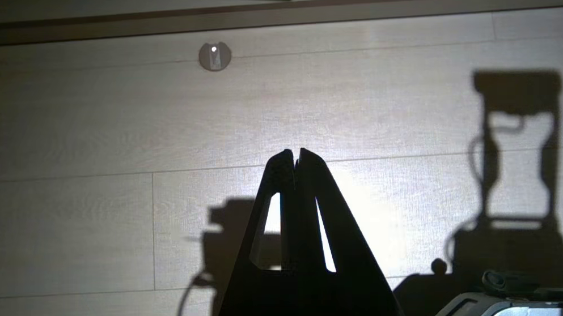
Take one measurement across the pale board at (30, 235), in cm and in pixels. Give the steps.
Real size: about 19.4 cm
Edge pixels: (28, 182), (34, 294)
Size in the image = sqrt((34 - 28)^2 + (294 - 182)^2) = 112 px
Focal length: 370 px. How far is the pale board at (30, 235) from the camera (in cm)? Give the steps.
Depth = focal length * real size / size in the image = 370 * 19.4 / 112 = 64.1 cm
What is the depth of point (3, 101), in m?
0.651
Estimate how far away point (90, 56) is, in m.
0.654
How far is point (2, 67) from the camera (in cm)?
65.5
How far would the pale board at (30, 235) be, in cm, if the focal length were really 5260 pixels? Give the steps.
Depth = focal length * real size / size in the image = 5260 * 19.4 / 112 = 911.1 cm
